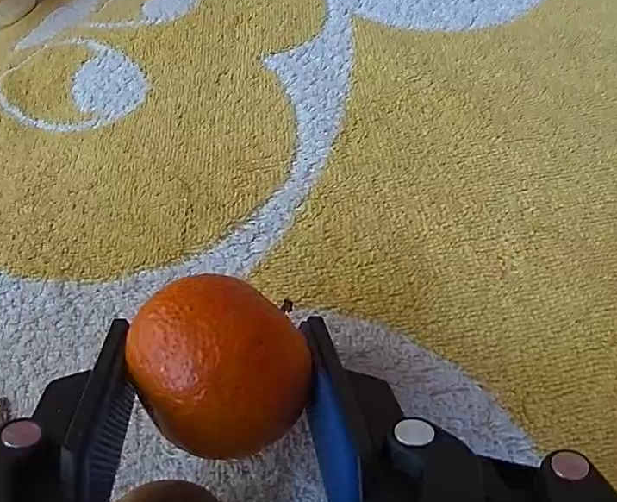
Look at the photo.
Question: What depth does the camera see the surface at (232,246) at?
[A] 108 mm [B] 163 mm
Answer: [B] 163 mm

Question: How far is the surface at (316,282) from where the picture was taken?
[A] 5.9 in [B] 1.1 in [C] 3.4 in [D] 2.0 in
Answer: [A] 5.9 in

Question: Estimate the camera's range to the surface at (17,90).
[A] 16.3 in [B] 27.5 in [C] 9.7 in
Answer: [C] 9.7 in

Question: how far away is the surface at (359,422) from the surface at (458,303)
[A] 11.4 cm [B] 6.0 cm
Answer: [B] 6.0 cm

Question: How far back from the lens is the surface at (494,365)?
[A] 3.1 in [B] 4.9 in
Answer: [B] 4.9 in

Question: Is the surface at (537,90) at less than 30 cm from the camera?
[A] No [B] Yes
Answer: [B] Yes

